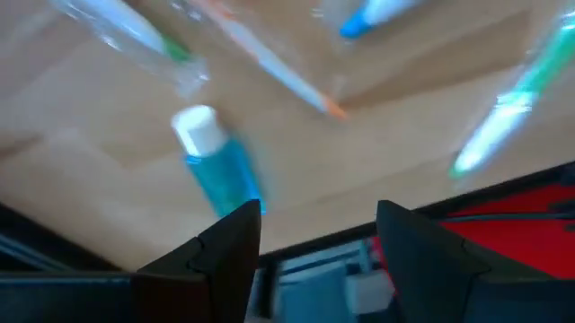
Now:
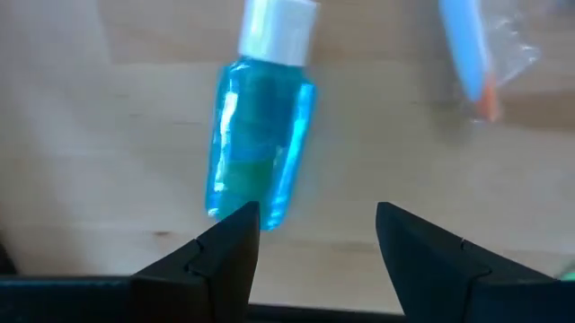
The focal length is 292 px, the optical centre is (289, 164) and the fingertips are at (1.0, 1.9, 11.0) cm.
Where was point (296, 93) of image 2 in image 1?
[230, 152]
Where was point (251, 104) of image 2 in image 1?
[208, 169]
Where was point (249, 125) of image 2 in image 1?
[213, 178]
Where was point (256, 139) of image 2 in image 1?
[222, 183]
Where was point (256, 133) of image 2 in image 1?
[219, 180]
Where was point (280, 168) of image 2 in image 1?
[244, 188]
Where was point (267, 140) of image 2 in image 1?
[228, 180]
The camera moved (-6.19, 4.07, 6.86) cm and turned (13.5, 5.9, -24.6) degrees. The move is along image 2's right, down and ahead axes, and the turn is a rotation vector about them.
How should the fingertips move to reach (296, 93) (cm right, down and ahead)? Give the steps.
In image 1: (230, 152)
Lens distortion: small
Without the rotation = (230, 152) rotated by (-13.5, -5.9, 24.6) degrees = (194, 189)
Disparity in x = 194 - 296 = -102 px
Pixels from centre = 194 - 289 = -95 px
Depth = (focal length * move right - pixels from centre * move ahead) / disparity = (292 * (-6.19) - (-95) * 6.86) / (-102) = (-1807.48 - (-651.7)) / (-102) = -1155.78 / (-102) = 11.3 cm
Right of the camera = (x - centre x) * depth / focal length = (296 - 289) * 11.3 / 292 = 0.3 cm
Down from the camera = (y - centre y) * depth / focal length = (93 - 164) * 11.3 / 292 = -2.7 cm
Offset = (right, down, depth) - fingertips = (0.3, -2.7, 11.3) - (1.0, 1.9, 11.0) = (-0.7, -4.6, 0.3) cm
If I closed now, would that point be between the fingertips? no
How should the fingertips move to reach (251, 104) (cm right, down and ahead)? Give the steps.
In image 1: (208, 169)
Lens distortion: small
Without the rotation = (208, 169) rotated by (-13.5, -5.9, 24.6) degrees = (164, 195)
Disparity in y = 195 - 104 = 91 px
Pixels from centre = 195 - 164 = 31 px
Depth = (focal length * move down - pixels from centre * move ahead) / disparity = (292 * 4.07 - 31 * 6.86) / 91 = (1188.44 - 212.66) / 91 = 975.78 / 91 = 10.7 cm
Right of the camera = (x - centre x) * depth / focal length = (251 - 289) * 10.7 / 292 = -1.4 cm
Down from the camera = (y - centre y) * depth / focal length = (104 - 164) * 10.7 / 292 = -2.2 cm
Offset = (right, down, depth) - fingertips = (-1.4, -2.2, 10.7) - (1.0, 1.9, 11.0) = (-2.4, -4.1, -0.3) cm
If I closed now, would that point be between the fingertips? no
